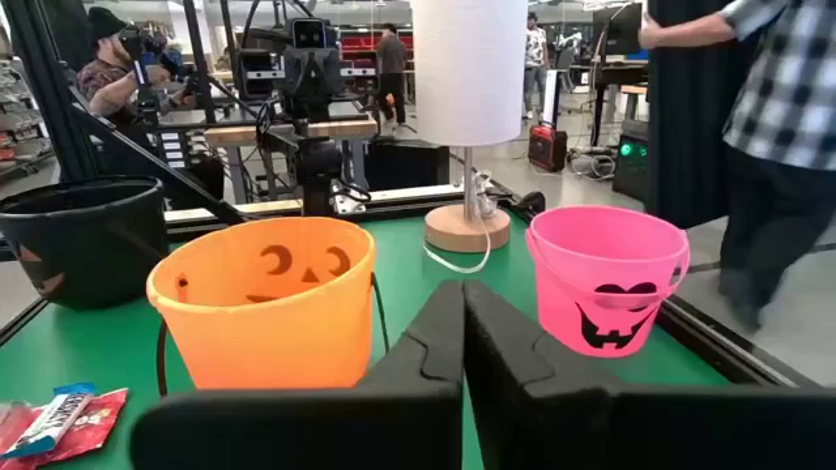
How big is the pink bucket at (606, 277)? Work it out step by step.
Real size ~ 16.9 cm
Opposite edges: (607, 206), (607, 357)
Size in the image = 357 - 206 = 151 px
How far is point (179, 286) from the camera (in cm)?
36.1
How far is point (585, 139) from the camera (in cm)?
456.3
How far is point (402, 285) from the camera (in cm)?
56.8
